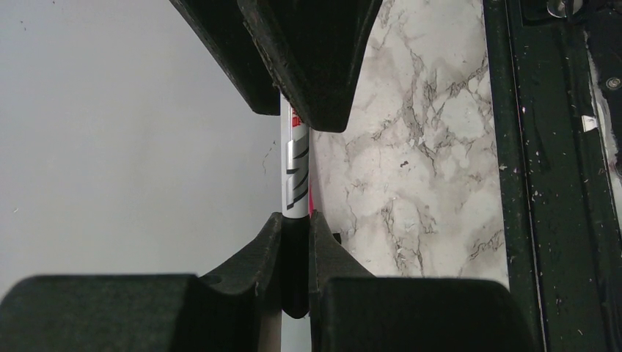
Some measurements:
Judging by depth only, is the surface at [480, 212] nearer to the viewer than the surface at [402, 17]?
=> yes
how far away is the surface at [599, 21] from the camera in this shot
A rough figure will do.
=> 0.31 meters
Given the surface at [31, 164] and the surface at [485, 133], return the one closer to the camera.
=> the surface at [31, 164]
What is the distance between the camera and the surface at [457, 284]? A rough figure will do.
=> 0.04 meters
If you measured straight from the surface at [485, 133] to the surface at [402, 17] with a ruler, what would you get? A rough figure will do.
=> 0.18 meters
please estimate depth for the surface at [338, 295]
A rough figure will do.
=> 0.04 meters
